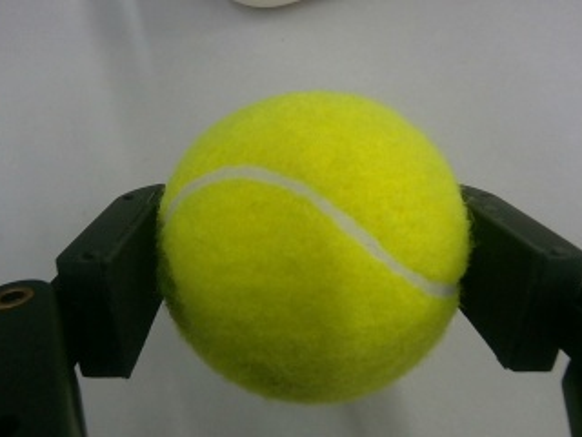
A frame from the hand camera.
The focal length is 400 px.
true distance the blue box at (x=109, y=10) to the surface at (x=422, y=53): no blue box in this image
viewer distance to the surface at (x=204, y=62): 18 cm
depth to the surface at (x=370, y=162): 8 cm
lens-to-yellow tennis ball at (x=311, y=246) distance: 7 cm
